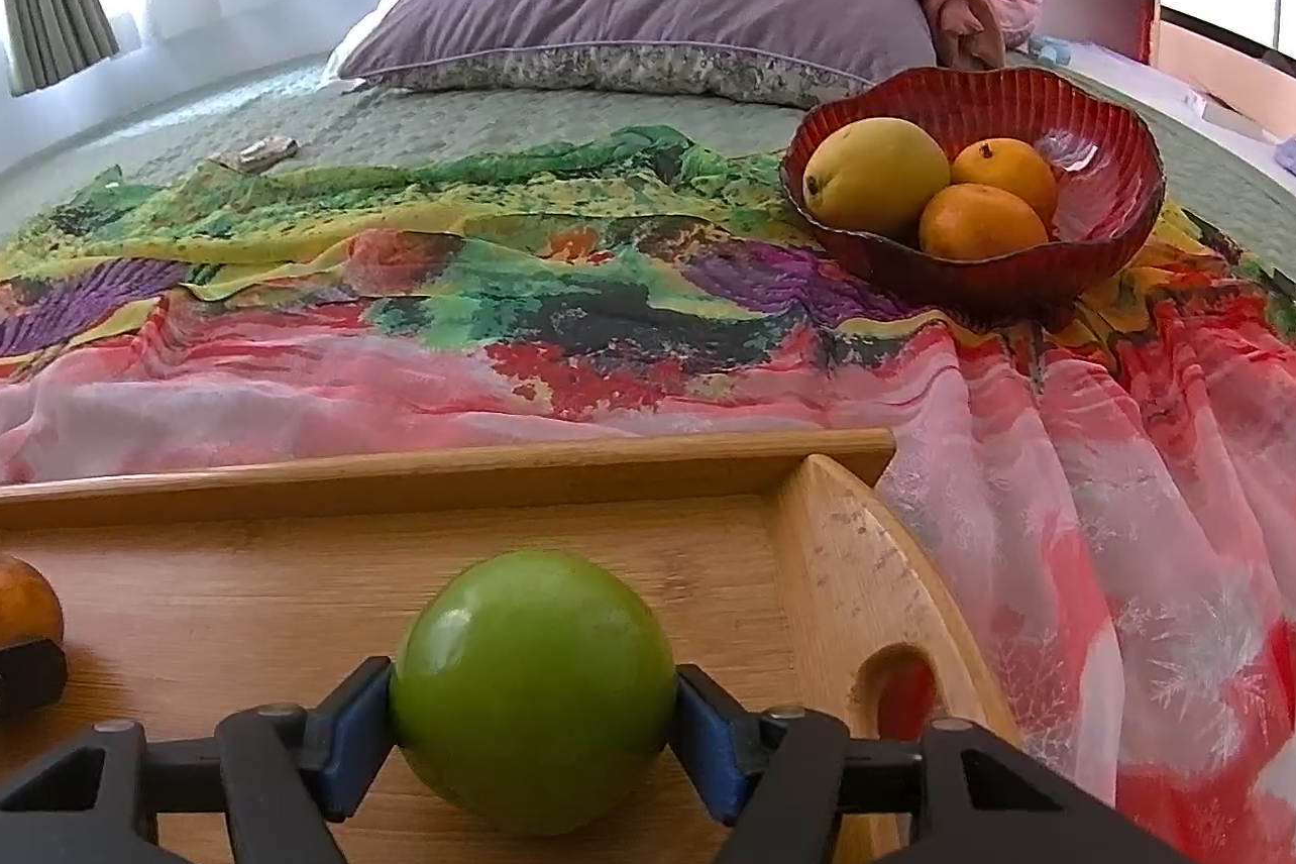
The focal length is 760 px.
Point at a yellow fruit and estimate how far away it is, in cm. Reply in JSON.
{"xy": [876, 171], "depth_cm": 31.8}
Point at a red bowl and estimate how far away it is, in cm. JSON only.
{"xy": [998, 272], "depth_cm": 26.9}
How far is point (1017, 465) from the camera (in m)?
0.208
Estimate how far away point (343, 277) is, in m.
0.365
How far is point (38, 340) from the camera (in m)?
0.413
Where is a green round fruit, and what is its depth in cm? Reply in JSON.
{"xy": [533, 686], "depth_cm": 11.1}
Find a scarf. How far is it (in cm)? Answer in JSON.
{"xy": [443, 372], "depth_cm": 30.6}
